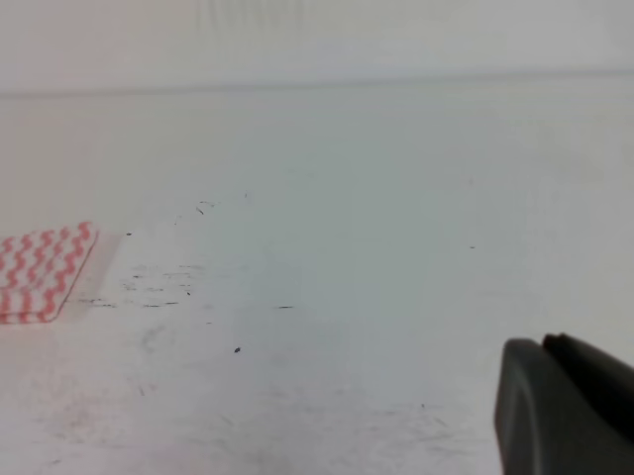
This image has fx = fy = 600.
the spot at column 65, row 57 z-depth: 72 cm.
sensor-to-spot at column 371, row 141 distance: 58 cm.
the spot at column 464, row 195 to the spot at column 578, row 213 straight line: 8 cm.
